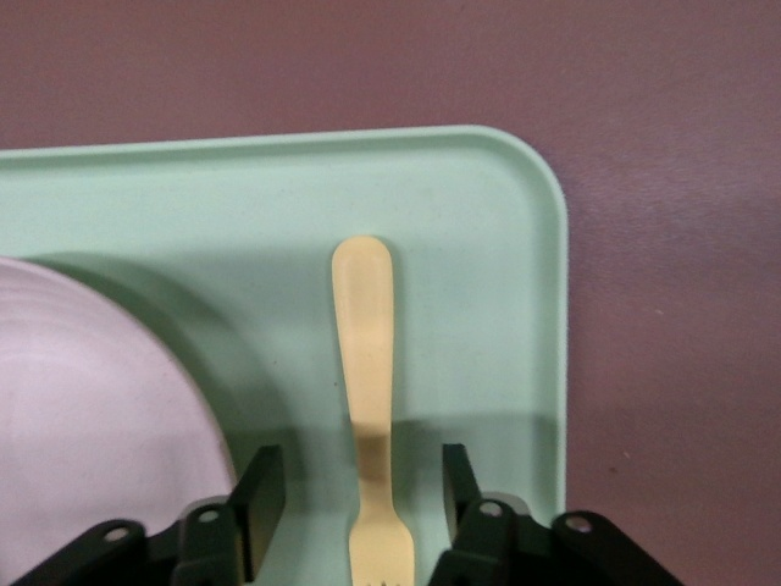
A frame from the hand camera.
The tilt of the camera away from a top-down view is 8°.
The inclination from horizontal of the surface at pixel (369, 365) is 1°.
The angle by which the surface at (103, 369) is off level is 2°.
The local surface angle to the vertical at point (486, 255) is 89°.
